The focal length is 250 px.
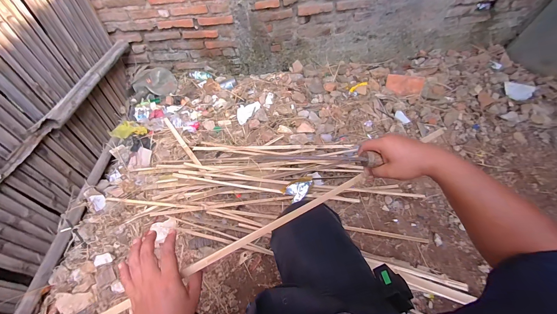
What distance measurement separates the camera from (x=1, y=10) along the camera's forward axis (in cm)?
86.2

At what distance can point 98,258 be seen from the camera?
2.979ft

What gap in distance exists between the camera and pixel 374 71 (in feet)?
5.42

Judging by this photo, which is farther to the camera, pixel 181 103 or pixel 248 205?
pixel 181 103

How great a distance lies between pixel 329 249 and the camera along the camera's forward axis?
552 millimetres

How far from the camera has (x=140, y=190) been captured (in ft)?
3.80

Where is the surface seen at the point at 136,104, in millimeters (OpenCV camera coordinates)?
(-823, -306, 1463)

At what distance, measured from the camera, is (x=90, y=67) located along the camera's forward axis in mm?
1239

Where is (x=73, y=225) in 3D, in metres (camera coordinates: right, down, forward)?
(-0.795, 0.267, 0.977)

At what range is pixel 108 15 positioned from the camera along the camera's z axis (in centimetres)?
141.2

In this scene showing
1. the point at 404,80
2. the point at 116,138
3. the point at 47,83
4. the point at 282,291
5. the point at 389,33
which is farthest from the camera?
the point at 389,33

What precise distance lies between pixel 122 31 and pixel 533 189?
2.23 m

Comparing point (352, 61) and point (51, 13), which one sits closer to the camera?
point (51, 13)

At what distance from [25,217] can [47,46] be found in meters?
0.68

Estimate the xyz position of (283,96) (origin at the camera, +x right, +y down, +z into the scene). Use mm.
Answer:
(29, -357, 1490)

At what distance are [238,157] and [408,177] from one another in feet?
2.79

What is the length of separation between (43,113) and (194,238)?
752 millimetres

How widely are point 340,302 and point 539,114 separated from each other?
5.347ft

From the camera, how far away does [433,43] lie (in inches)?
66.46

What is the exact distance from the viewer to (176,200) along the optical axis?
1072 mm

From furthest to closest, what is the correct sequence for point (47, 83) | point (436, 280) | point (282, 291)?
point (47, 83) > point (436, 280) > point (282, 291)

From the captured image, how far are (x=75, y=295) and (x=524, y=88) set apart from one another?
235.2 cm

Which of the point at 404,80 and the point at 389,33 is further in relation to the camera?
the point at 389,33
